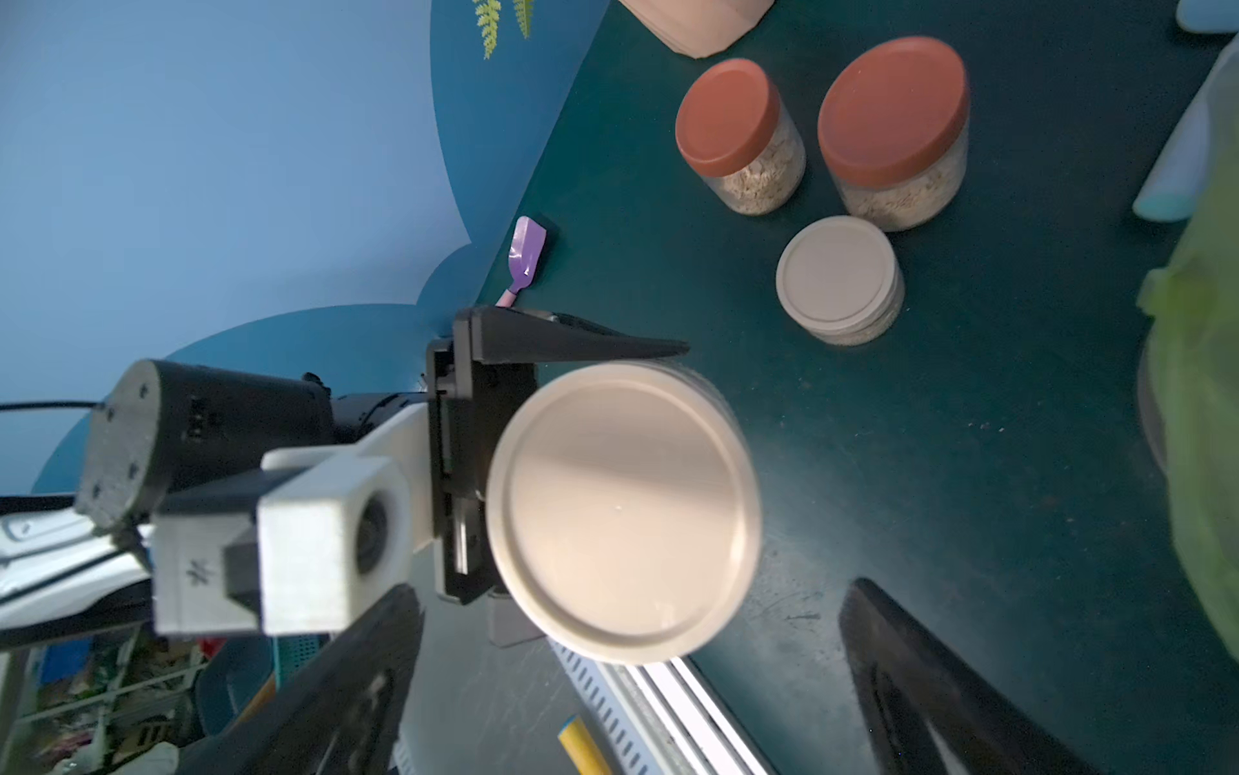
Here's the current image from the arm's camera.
If you counted objects on each side of the photo's vertical midline, which side's count, left or right, would include the lid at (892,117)?
Options: right | left
-> right
For a grab at the centre of this view, which way would the grab be too far relative to the lid, right or left?
Options: right | left
-> left
